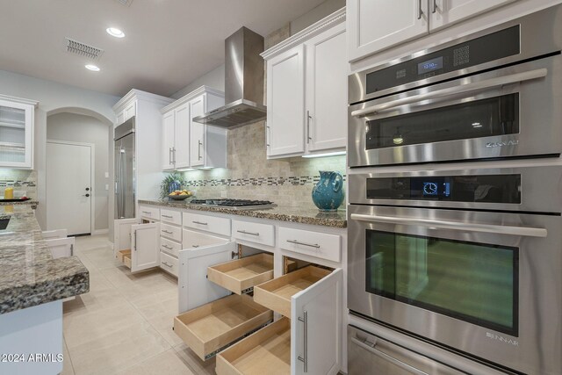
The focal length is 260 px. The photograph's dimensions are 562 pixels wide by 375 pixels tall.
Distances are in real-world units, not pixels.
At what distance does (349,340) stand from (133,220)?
334 centimetres

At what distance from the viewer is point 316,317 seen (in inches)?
47.0

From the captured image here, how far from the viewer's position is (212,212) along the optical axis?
2.30 meters

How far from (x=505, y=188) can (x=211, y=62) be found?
3498mm

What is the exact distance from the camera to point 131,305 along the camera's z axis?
242cm

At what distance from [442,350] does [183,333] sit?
4.54 ft

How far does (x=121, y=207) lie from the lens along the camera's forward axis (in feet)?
14.0

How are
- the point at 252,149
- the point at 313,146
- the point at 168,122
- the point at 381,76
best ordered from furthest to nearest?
the point at 168,122, the point at 252,149, the point at 313,146, the point at 381,76

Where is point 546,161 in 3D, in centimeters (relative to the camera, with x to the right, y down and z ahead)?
(91, -9, 88)

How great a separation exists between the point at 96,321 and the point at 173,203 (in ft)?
4.21

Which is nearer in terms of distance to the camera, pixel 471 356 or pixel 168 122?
pixel 471 356

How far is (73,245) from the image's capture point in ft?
8.29

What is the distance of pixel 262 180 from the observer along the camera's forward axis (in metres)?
2.83

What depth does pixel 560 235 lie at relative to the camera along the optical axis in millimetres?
856

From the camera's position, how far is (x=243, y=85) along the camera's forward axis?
2652 millimetres

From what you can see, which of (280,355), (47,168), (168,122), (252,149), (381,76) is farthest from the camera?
(47,168)

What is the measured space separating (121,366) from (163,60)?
133 inches

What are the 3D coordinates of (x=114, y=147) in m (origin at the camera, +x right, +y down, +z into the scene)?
(-3.00, -0.71, 4.62)

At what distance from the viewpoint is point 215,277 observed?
175cm

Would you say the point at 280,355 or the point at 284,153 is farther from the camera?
the point at 284,153

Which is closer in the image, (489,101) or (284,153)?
(489,101)

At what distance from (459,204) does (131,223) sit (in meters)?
3.83

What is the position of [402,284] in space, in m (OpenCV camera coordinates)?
(0.57, 0.45, 1.19)
